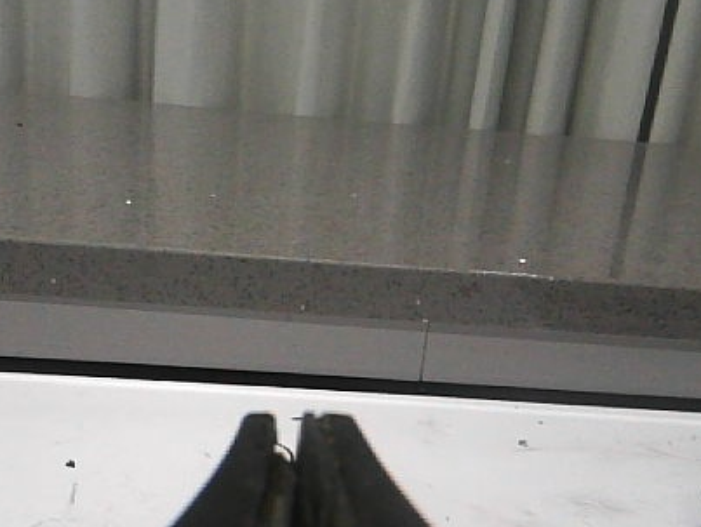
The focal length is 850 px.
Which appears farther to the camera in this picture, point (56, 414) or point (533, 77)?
point (533, 77)

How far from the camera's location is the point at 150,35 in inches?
45.50

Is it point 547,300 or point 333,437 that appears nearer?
point 333,437

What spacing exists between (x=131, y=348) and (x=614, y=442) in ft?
1.091

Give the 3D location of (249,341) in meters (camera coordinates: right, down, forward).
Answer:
(-0.071, 0.055, 0.593)

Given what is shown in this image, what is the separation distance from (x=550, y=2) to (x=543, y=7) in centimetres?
1.3

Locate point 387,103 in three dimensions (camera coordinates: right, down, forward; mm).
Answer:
(50, -220, 1184)

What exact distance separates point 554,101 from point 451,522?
2.786ft

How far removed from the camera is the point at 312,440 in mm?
115

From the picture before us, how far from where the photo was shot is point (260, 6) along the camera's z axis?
3.779ft

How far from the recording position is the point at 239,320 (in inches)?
23.08

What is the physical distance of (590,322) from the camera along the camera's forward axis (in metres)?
0.598

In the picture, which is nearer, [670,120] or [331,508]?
[331,508]

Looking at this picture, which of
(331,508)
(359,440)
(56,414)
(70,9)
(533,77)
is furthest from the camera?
(533,77)

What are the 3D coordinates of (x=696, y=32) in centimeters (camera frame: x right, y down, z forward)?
(46.1, -30.8, 117.9)

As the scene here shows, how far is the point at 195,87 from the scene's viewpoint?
44.75 inches

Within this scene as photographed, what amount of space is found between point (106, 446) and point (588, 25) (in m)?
0.945

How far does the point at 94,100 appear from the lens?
1.117 meters

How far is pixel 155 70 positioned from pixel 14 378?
0.677 m

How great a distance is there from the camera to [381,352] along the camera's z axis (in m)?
0.606

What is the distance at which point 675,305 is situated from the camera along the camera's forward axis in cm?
59.7

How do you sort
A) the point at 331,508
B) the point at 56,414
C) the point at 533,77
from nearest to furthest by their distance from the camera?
the point at 331,508 → the point at 56,414 → the point at 533,77

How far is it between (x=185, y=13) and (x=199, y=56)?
0.057m
